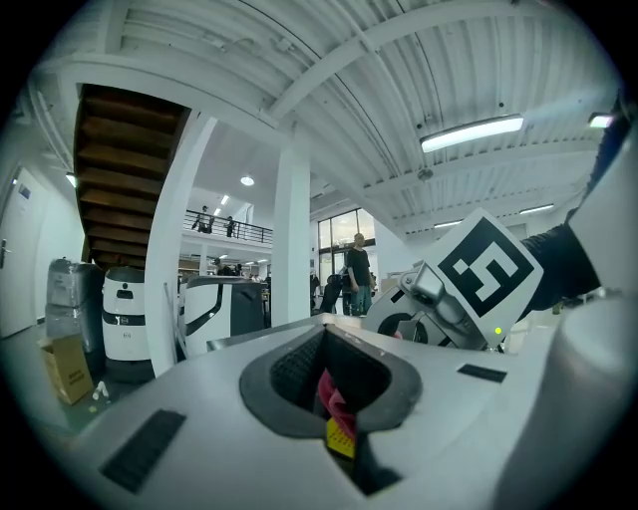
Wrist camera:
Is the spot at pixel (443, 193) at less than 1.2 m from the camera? No.
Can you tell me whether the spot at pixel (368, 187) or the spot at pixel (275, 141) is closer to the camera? The spot at pixel (275, 141).
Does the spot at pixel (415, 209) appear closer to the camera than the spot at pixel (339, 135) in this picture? No.
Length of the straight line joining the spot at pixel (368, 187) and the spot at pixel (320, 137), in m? Approx. 1.30 m.
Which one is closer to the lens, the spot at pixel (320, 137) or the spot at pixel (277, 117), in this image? The spot at pixel (277, 117).
